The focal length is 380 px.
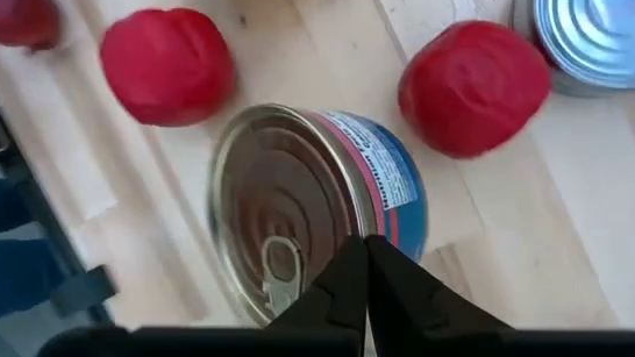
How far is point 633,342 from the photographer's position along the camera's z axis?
3.3cm

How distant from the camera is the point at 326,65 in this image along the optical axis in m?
0.22

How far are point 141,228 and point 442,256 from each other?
0.675 feet

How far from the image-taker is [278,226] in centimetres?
12.8

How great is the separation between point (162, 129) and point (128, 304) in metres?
0.14

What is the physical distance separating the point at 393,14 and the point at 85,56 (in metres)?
0.20

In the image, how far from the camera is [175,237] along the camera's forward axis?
26.4cm

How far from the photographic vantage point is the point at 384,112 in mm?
219

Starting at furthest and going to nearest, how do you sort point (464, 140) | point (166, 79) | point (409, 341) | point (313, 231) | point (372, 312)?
point (166, 79) → point (464, 140) → point (313, 231) → point (372, 312) → point (409, 341)

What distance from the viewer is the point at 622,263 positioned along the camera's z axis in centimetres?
20.0

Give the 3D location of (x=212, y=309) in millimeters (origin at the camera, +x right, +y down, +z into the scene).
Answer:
(-74, 93, 266)

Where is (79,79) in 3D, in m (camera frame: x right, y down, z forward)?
(-0.163, -0.068, 0.263)

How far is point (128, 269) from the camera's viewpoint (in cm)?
27.8

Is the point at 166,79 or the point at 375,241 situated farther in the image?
the point at 166,79

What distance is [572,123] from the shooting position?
197 millimetres

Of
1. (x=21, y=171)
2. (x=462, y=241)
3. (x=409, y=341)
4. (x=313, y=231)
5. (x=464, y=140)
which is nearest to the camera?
(x=409, y=341)

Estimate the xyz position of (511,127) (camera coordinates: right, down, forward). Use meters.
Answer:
(0.081, -0.021, 0.155)

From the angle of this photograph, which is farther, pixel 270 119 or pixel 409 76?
pixel 409 76

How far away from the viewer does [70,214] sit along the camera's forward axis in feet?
0.93

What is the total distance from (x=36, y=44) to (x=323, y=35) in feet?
0.62

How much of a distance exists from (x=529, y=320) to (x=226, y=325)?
199mm

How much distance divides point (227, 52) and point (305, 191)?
122 mm

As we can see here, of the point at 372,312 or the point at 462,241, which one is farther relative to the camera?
the point at 462,241
